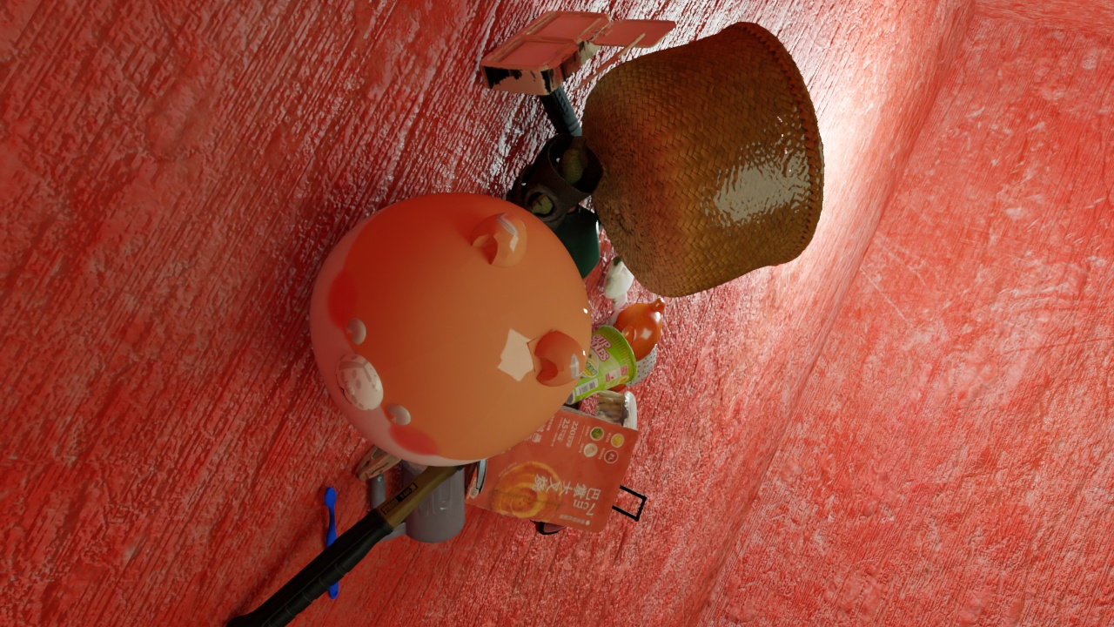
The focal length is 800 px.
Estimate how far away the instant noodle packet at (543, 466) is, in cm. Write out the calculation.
Opposite edges: (471, 474), (607, 519)
Physical span ~ 19.9 cm
Apparent span = sqrt((607 - 471)**2 + (519 - 474)**2) = 143 px
Depth = focal length * physical span / apparent span = 800 * 19.9 / 143 = 111.3 cm
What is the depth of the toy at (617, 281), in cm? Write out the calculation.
Opposite edges: (616, 256), (615, 312)
Physical span ~ 9.0 cm
Apparent span = sqrt((616 - 615)**2 + (312 - 256)**2) = 56 px
Depth = focal length * physical span / apparent span = 800 * 9.0 / 56 = 128.6 cm
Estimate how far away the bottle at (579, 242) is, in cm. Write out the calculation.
Opposite edges: (566, 214), (596, 265)
Physical span ~ 8.0 cm
Apparent span = sqrt((596 - 566)**2 + (265 - 214)**2) = 59 px
Depth = focal length * physical span / apparent span = 800 * 8.0 / 59 = 108.5 cm
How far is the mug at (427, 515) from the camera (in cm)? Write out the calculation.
Opposite edges: (370, 502), (465, 502)
Physical span ~ 12.0 cm
Apparent span = 465 - 370 = 95 px
Depth = focal length * physical span / apparent span = 800 * 12.0 / 95 = 101.1 cm
